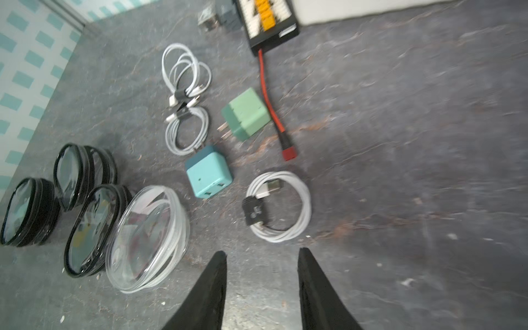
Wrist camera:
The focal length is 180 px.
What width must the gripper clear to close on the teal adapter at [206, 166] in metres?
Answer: 0.045m, roughly.
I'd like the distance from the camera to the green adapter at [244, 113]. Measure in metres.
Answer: Estimated at 0.207m.
